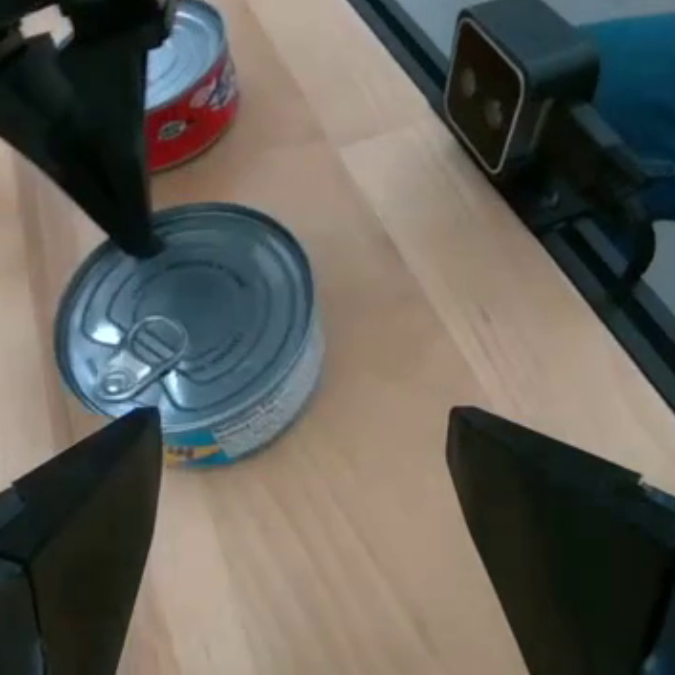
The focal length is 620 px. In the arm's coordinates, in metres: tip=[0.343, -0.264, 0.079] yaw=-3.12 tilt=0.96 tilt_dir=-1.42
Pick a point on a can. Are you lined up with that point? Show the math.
Can: pixel (190, 337)
Going straight down, the gripper lands at: (335, 565)
Offset right in the image ≈ -0.037 m
Offset up in the image ≈ 0.061 m
Image right, in the arm's axes = (cos(yaw), sin(yaw)) = (cos(-3.12), sin(-3.12)) = (-1.000, -0.022)
Image up, in the arm's axes = (-sin(yaw), cos(yaw)) = (0.022, -1.000)
Move = offset right × image right + offset up × image up = -0.037 × (-1.000, -0.022) + 0.061 × (0.022, -1.000) = (0.038, -0.060) m
Target = tip + move = (0.343, -0.264) + (0.038, -0.060) = (0.381, -0.324) m
Distance to move = √(0.038² + (-0.060)²) = 0.071 m
Lined up (within 0.02 m)? 0.071 ≥ 0.02, so no
